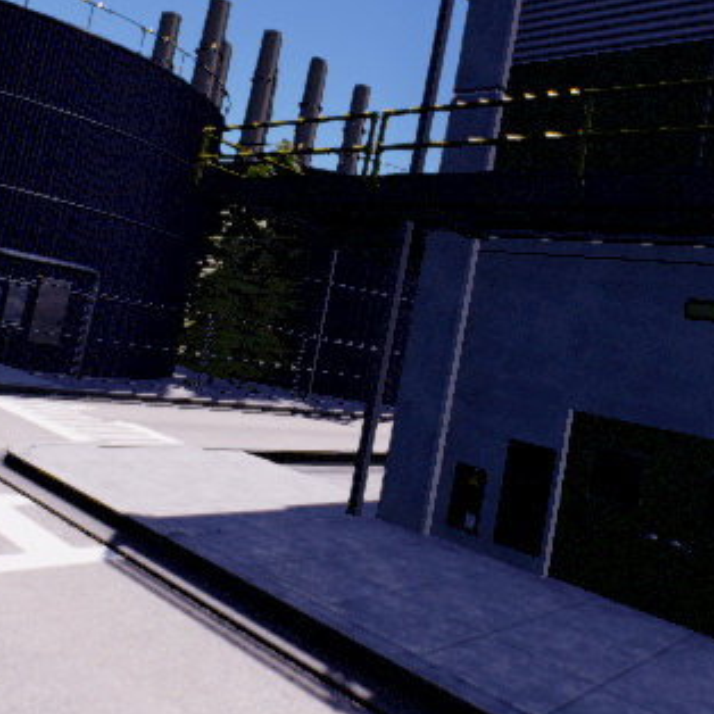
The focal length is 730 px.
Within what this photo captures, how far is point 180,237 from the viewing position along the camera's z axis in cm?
3086

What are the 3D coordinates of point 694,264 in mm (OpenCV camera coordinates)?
(4570, -1281, 9706)

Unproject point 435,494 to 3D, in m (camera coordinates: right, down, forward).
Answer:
(1.27, 2.16, 12.02)

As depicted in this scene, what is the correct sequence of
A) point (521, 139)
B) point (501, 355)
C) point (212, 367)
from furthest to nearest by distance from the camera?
point (212, 367) > point (501, 355) > point (521, 139)

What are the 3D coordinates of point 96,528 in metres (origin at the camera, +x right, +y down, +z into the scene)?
(-3.37, 2.17, 9.77)

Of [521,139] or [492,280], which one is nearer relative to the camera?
[521,139]

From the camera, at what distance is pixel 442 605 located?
342 inches

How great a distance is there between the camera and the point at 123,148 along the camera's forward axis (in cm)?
2693

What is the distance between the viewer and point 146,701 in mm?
5980

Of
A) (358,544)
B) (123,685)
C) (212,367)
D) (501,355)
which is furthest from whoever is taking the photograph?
(212,367)

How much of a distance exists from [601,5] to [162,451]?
11.3 meters

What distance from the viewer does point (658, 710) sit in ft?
22.7

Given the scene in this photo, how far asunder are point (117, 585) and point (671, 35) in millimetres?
10343

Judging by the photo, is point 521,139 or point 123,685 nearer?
point 123,685

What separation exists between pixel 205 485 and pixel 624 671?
7185mm

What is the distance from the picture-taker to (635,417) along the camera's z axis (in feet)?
33.0

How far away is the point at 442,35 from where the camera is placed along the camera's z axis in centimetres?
1219

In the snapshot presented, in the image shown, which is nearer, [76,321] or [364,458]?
[364,458]

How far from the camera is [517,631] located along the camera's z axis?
8.32 meters

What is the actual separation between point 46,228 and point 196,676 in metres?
22.4

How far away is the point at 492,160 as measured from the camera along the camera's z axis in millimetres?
11900

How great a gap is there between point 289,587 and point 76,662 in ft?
8.29

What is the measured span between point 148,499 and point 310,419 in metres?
17.1
